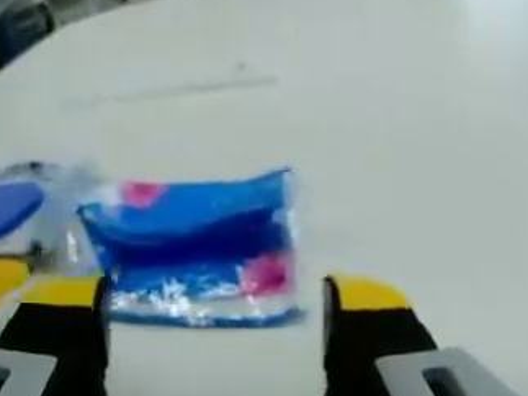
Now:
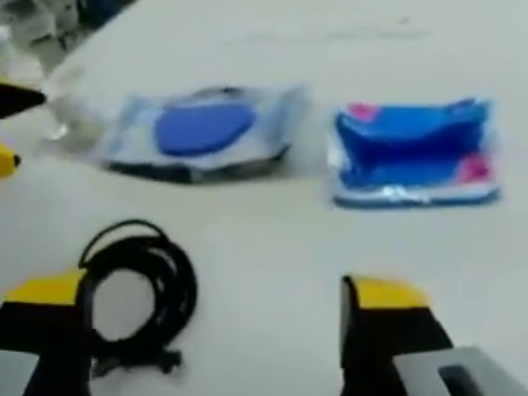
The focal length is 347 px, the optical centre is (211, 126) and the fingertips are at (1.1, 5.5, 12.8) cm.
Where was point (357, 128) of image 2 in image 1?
[104, 226]
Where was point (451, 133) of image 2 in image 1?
[237, 224]
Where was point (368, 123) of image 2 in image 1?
[141, 211]
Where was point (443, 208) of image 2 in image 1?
[226, 331]
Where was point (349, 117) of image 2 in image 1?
[108, 206]
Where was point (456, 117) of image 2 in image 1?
[247, 201]
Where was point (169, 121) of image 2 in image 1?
out of view
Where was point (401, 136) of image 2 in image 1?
[166, 232]
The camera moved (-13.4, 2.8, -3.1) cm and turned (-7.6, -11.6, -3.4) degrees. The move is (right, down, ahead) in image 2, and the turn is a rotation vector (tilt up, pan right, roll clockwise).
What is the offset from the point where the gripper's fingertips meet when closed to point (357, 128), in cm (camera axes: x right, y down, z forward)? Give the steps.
In image 1: (104, 226)
Lens distortion: too large to triangulate
Depth by eye ≈ 24.3 cm
Right of the camera ≈ 10.9 cm
Down from the camera ≈ 0.2 cm
From the fingertips = (right, down, depth) - fingertips = (10.9, 0.2, 24.3) - (1.1, 5.5, 12.8) = (9.8, -5.3, 11.5) cm
If I closed now, would that point be between the fingertips? no
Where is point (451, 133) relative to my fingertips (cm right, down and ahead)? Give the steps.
In image 1: (237, 224)
Lens distortion: too large to triangulate
Depth by eye ≈ 21.3 cm
Right of the camera ≈ 17.9 cm
Down from the camera ≈ 0.5 cm
From the fingertips = (right, down, depth) - fingertips = (17.9, 0.5, 21.3) - (1.1, 5.5, 12.8) = (16.8, -5.0, 8.5) cm
If I closed now, would that point be between the fingertips? no
